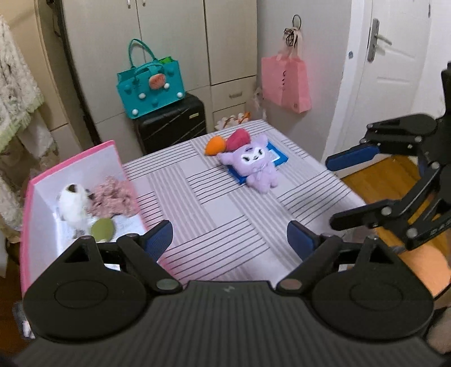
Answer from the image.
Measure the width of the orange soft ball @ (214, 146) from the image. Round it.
The orange soft ball @ (214, 146) is roughly 4 centimeters across.
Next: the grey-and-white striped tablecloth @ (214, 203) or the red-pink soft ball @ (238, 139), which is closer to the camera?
Between the grey-and-white striped tablecloth @ (214, 203) and the red-pink soft ball @ (238, 139), the one more in the foreground is the grey-and-white striped tablecloth.
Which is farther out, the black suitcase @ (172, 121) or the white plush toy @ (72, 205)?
Out of the black suitcase @ (172, 121) and the white plush toy @ (72, 205), the one further from the camera is the black suitcase.
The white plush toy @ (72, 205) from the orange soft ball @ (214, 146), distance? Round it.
The actual distance between the white plush toy @ (72, 205) and the orange soft ball @ (214, 146) is close to 32 centimeters.
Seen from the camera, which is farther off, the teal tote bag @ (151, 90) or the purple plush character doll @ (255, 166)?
Of the teal tote bag @ (151, 90) and the purple plush character doll @ (255, 166), the one farther from the camera is the teal tote bag.
